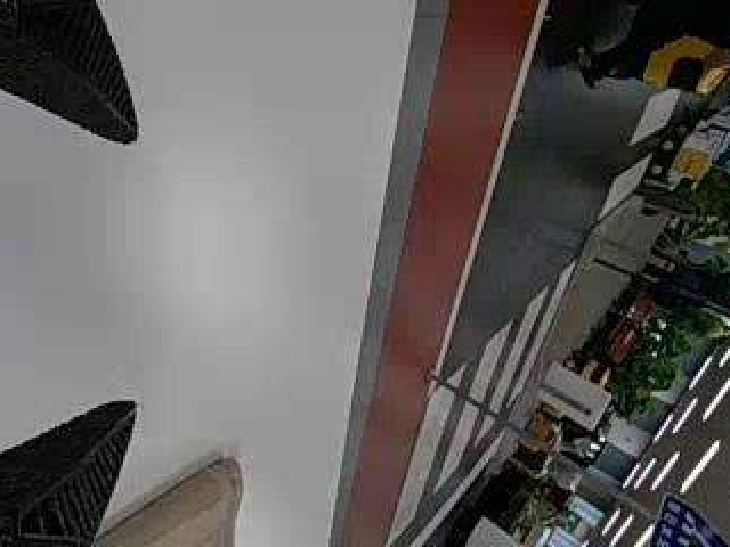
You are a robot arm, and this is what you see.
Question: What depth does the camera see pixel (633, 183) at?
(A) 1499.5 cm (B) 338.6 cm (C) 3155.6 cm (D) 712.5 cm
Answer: D

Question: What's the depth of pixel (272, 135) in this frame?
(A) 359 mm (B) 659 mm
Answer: A

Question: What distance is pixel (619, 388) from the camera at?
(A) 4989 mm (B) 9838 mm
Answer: B

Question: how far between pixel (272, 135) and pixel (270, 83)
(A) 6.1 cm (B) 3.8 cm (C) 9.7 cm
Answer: B

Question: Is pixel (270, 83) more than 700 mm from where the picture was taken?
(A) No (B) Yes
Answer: A

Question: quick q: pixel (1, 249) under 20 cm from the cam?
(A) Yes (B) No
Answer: B

